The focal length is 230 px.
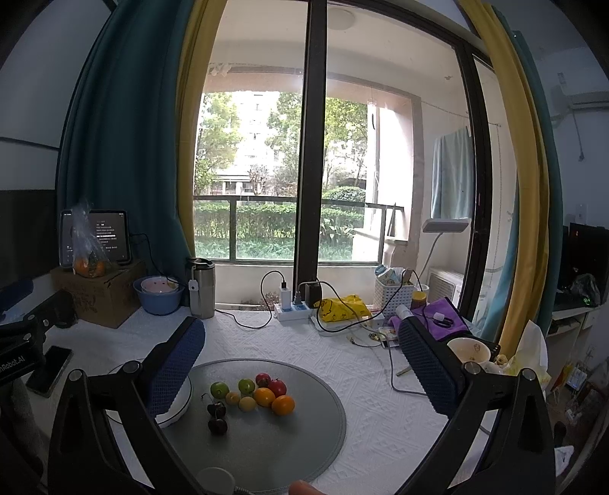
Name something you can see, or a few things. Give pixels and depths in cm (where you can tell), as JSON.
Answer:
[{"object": "grey round tray", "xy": [267, 449]}, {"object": "bench", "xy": [305, 343], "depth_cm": 52.9}]

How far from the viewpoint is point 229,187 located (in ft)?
6.353

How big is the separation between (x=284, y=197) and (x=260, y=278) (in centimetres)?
77.8

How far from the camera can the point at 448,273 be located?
1983mm

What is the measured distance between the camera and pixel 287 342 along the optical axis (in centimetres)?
53.0

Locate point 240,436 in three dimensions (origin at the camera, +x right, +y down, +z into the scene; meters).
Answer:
(-0.086, 0.267, 0.246)

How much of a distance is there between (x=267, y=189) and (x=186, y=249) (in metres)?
1.404

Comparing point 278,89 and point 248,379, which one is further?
point 278,89

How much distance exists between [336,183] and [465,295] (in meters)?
1.547

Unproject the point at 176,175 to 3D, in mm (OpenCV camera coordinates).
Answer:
(-333, -196, 545)

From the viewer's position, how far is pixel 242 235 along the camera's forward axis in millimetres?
2129

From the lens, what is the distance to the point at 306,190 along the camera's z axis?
0.719 m

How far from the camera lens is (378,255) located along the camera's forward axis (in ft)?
7.688

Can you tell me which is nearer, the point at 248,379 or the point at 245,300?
the point at 248,379

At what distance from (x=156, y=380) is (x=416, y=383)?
0.454 metres

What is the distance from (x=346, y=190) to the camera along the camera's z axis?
2156 millimetres

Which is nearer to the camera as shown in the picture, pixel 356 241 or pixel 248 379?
pixel 248 379

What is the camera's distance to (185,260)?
23.78 inches
